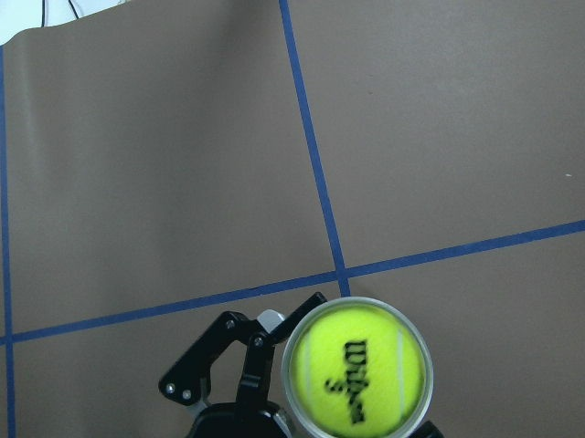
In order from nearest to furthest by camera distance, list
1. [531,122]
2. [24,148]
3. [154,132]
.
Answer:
1. [531,122]
2. [154,132]
3. [24,148]

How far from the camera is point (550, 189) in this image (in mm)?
405

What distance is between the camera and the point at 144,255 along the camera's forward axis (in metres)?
0.481

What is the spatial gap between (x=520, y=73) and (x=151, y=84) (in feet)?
1.370

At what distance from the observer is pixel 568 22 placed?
43.1cm

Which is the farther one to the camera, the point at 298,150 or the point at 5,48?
the point at 5,48

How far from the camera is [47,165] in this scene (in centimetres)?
53.0

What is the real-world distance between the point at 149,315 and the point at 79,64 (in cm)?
34.1

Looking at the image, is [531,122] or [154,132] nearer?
[531,122]

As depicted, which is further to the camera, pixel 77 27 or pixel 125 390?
pixel 77 27

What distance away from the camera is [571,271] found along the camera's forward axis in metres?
0.389

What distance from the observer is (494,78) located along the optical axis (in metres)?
0.436

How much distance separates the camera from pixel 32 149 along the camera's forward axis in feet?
1.772

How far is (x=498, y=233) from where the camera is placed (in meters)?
0.408

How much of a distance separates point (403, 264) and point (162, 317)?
0.265 m

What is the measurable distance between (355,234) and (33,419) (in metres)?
0.417

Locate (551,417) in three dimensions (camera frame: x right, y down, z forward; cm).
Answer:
(22.9, 17.8, 37.1)

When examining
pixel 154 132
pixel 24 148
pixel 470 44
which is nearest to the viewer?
pixel 470 44

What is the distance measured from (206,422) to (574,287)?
349 mm

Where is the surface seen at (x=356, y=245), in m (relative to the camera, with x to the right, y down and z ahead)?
(0.066, 0.029, 0.434)

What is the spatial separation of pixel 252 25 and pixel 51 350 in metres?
0.449

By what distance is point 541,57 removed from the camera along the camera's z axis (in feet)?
1.410

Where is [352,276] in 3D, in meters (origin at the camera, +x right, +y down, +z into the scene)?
(0.061, 0.060, 0.429)
